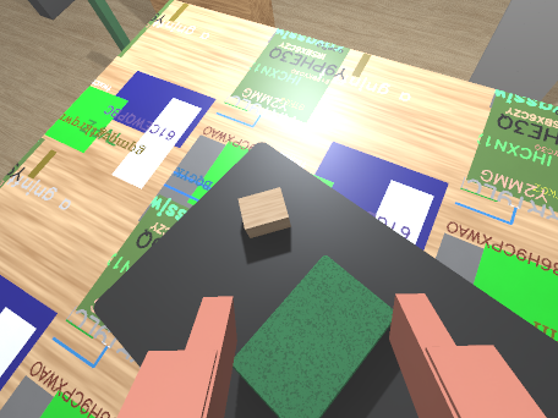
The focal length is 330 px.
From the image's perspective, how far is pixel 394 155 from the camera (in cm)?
31.7

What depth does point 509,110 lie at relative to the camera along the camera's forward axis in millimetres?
321

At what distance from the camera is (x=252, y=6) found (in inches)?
51.73

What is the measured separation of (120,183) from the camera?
34.2cm

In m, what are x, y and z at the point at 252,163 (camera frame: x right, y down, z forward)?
(-0.025, -0.046, 0.332)

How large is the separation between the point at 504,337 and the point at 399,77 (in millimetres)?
266

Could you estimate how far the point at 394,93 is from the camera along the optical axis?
347 millimetres

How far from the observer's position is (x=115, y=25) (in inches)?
54.26

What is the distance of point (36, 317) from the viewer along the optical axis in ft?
0.97

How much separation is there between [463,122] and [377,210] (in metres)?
0.13

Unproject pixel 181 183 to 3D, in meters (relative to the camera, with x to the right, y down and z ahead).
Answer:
(-0.095, -0.025, 0.333)

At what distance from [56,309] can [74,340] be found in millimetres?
33

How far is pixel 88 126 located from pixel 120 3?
2.14 meters

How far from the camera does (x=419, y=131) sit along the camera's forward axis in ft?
1.06

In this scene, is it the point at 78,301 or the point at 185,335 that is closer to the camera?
the point at 185,335
